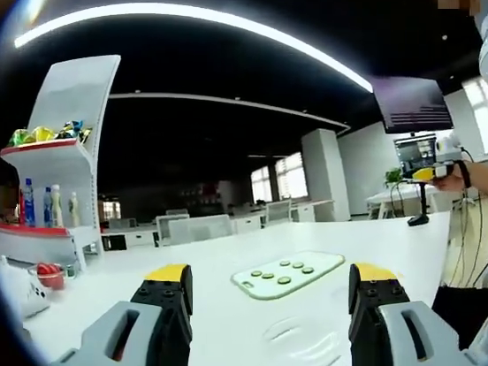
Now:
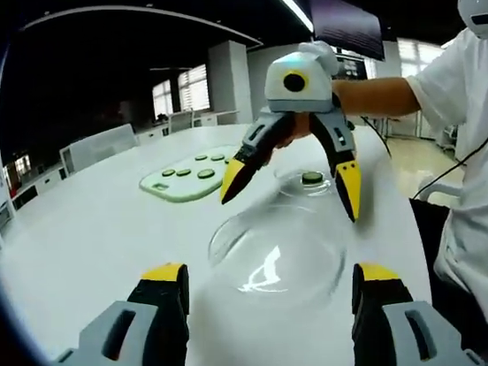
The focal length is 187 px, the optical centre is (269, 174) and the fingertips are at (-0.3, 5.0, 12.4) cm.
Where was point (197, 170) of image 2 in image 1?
[279, 275]
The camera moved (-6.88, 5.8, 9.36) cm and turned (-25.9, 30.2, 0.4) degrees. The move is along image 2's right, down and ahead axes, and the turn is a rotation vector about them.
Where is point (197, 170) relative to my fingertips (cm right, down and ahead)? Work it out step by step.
In image 1: (279, 275)
Lens distortion: too large to triangulate
Depth by eye ≈ 34.7 cm
Right of the camera ≈ -14.0 cm
Down from the camera ≈ -0.9 cm
Offset = (right, down, depth) - fingertips = (-14.0, -0.9, 34.7) - (-0.3, 5.0, 12.4) = (-13.7, -5.9, 22.3) cm
Between the fingers? no
